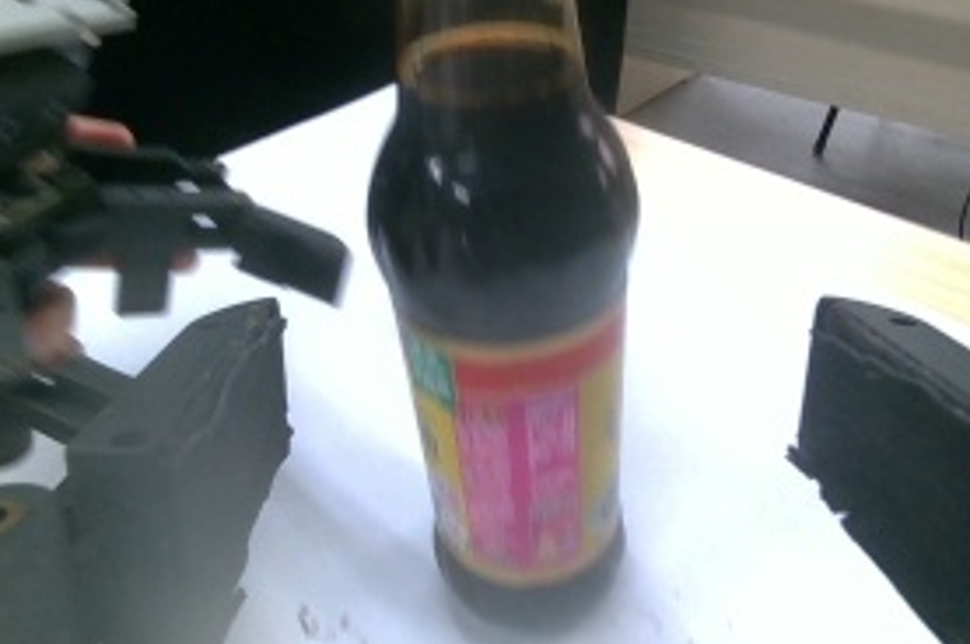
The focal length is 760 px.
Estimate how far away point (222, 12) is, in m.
0.973
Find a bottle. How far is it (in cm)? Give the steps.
Location: (506, 313)
Edge pixels: (369, 237), (635, 234)
Apparent size = √((635 − 369)² + (237 − 234)²) = 266 px
True size ≈ 6.0 cm
Depth = focal length × true size ÷ apparent size = 760 × 6.0 ÷ 266 = 17.1 cm
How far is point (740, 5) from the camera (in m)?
1.495
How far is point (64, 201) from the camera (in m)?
0.221
